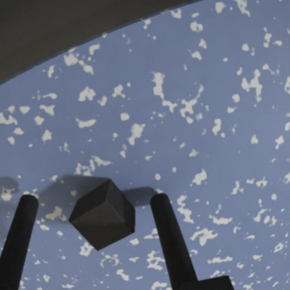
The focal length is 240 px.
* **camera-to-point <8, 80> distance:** 4.8 inches
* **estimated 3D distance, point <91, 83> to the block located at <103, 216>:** 2.8 inches
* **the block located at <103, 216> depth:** 4.7 inches
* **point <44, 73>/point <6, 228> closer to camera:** Point <44, 73>
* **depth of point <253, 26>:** 4.7 inches
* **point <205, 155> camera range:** 5.5 inches
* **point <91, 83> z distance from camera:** 4.9 inches
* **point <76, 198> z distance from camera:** 5.7 inches
